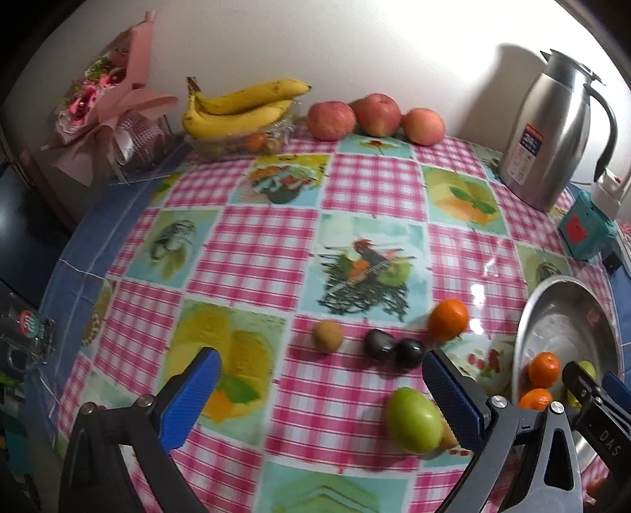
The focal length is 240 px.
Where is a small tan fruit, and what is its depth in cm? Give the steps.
Pixel: (327, 334)
Edge pixels: (327, 320), (327, 354)
Size in the image = 354 − 320 = 34 px
Real size ≈ 2.6 cm
Distance = focal length × real size ÷ size in the image = 240 × 2.6 ÷ 34 = 18.4 cm
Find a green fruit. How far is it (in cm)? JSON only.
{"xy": [414, 420], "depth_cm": 13.1}
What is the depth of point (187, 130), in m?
0.30
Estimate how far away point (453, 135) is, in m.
0.36
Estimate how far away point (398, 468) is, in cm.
14.0
